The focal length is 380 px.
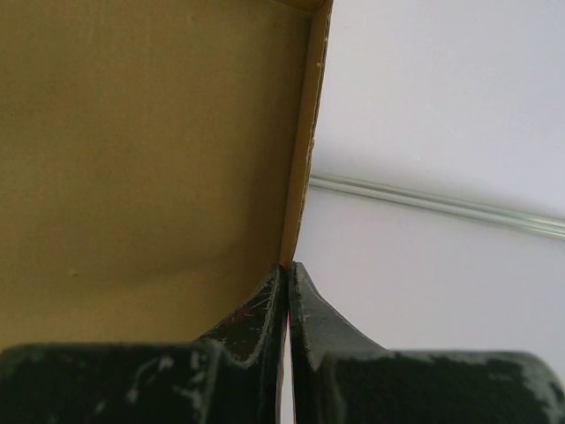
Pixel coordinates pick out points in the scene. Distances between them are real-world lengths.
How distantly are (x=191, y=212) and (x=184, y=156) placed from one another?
2.2 cm

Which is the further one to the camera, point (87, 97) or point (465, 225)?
point (465, 225)

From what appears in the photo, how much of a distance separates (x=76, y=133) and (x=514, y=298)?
29.22 inches

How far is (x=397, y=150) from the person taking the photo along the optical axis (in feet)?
2.319

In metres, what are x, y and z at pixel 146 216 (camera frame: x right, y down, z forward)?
(-0.052, 0.002, 0.147)

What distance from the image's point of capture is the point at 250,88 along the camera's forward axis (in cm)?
14.1

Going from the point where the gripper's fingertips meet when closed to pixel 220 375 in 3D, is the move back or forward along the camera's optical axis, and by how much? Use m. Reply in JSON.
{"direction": "back", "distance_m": 0.112}

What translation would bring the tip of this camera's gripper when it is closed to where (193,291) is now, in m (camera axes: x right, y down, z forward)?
(-0.039, 0.011, 0.010)

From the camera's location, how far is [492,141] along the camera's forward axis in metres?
0.616

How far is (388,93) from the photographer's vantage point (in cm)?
60.9

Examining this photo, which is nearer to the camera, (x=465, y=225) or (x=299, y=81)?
(x=299, y=81)

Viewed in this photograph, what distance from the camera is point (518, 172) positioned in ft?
2.129

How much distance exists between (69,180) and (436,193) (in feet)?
2.439

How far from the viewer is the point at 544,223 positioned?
70.0 cm

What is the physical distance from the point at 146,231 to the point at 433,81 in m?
0.541

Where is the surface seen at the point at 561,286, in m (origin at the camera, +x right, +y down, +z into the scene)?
(0.504, 0.135, 0.661)

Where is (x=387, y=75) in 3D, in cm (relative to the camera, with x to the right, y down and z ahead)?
(16.1, -21.0, 58.1)

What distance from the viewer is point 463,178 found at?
2.321 feet

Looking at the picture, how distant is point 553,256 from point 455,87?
0.391 metres

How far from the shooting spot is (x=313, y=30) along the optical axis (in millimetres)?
136

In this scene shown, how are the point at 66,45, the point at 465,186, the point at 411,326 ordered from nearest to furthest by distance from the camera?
the point at 66,45 → the point at 411,326 → the point at 465,186

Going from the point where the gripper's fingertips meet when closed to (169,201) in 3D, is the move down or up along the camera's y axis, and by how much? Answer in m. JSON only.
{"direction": "up", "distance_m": 0.025}

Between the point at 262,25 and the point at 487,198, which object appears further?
the point at 487,198

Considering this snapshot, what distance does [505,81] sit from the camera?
1.722ft

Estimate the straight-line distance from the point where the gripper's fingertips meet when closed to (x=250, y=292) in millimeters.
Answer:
24

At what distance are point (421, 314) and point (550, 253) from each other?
0.916 feet

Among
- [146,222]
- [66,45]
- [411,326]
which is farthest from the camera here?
[411,326]
